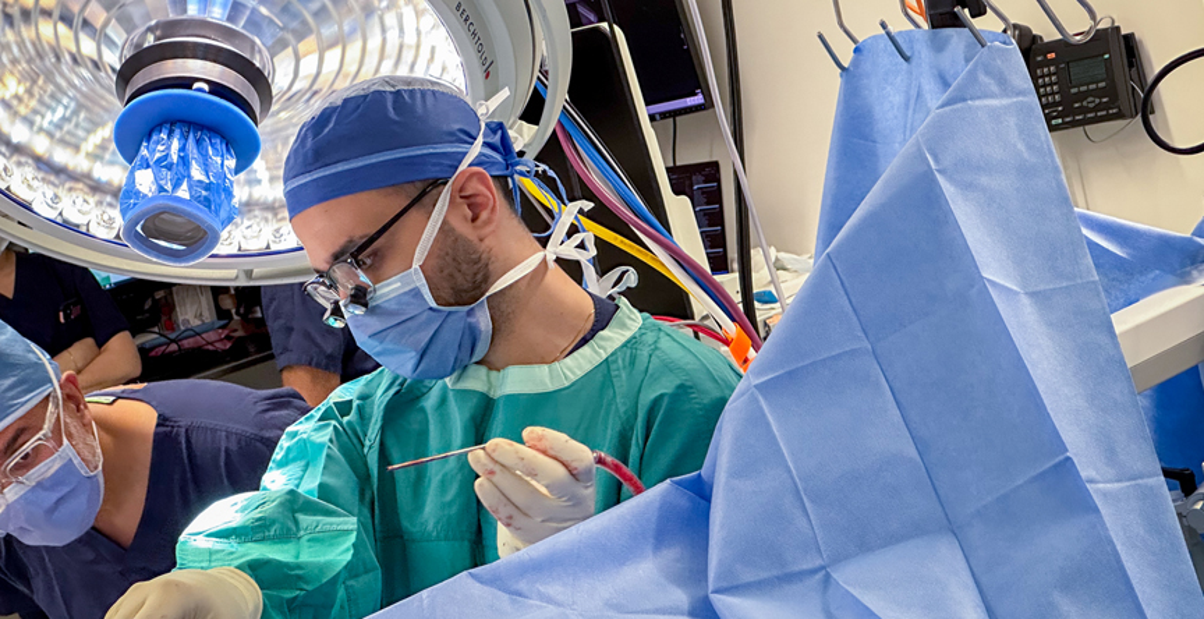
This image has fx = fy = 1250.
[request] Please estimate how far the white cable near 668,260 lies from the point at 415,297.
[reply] 29 centimetres
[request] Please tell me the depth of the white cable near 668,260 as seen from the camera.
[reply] 144 centimetres
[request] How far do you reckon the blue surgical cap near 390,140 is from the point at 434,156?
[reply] 5 centimetres
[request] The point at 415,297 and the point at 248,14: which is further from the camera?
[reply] The point at 415,297
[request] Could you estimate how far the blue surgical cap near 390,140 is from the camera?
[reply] 130 centimetres
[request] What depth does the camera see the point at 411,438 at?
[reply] 136 centimetres
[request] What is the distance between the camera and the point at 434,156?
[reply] 132 centimetres
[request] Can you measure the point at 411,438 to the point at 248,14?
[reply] 56 centimetres
